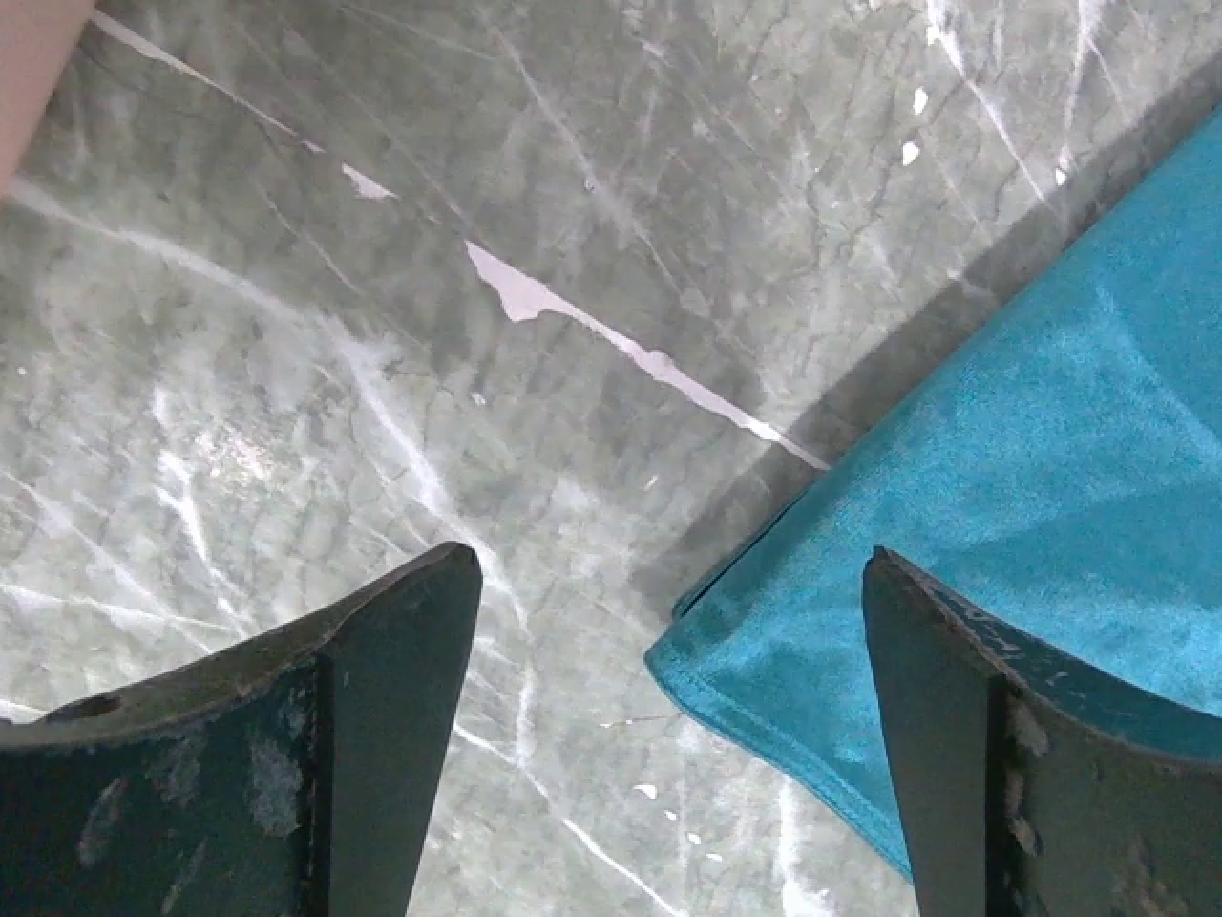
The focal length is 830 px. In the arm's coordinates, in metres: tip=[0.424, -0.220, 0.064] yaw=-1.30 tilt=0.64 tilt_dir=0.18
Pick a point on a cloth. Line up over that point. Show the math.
Cloth: pixel (1194, 467)
Where the gripper would land: (662, 482)
Offset right in the image ≈ 0.132 m
Offset up in the image ≈ 0.004 m
Image right, in the arm's axes = (cos(yaw), sin(yaw)) = (cos(-1.30), sin(-1.30)) = (0.267, -0.964)
Image up, in the arm's axes = (-sin(yaw), cos(yaw)) = (0.964, 0.267)
Move = offset right * image right + offset up * image up = 0.132 * (0.267, -0.964) + 0.004 * (0.964, 0.267) = (0.039, -0.126) m
Goal = tip + move = (0.424, -0.220) + (0.039, -0.126) = (0.463, -0.346) m
Distance to move = sqrt(0.039^2 + (-0.126)^2) = 0.132 m
Already lined up (within 0.02 m)? 0.132 >= 0.02, so no
